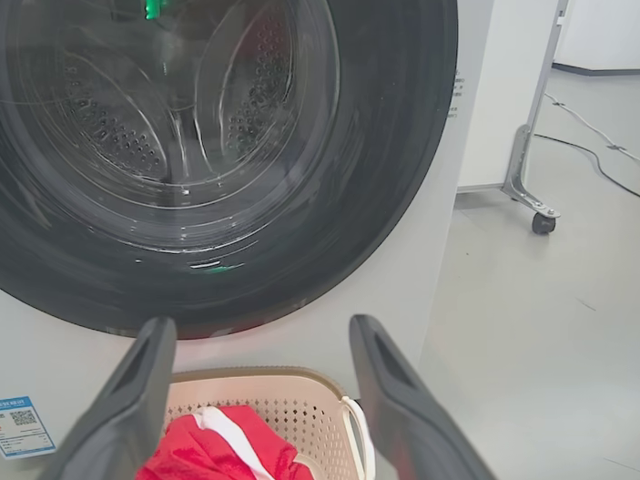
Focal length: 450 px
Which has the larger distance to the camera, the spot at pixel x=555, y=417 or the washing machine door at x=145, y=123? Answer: spot at pixel x=555, y=417
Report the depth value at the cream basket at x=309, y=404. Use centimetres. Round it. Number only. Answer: 54
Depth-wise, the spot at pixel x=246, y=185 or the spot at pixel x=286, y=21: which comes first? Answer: spot at pixel x=286, y=21
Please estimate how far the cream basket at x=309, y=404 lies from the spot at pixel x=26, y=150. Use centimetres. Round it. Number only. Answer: 42
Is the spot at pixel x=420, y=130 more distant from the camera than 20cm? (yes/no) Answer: Yes
